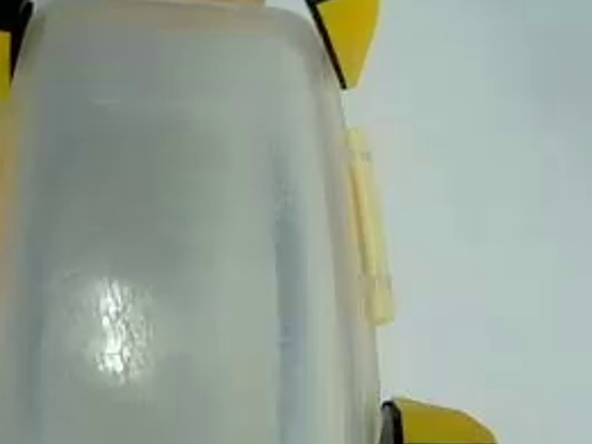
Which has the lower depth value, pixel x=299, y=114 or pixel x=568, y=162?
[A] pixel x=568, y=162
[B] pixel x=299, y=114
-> B
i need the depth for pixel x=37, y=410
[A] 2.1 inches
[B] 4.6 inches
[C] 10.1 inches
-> B
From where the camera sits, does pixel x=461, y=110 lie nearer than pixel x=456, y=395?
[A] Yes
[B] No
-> B
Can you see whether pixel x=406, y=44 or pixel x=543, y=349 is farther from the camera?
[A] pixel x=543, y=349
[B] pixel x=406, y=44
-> B
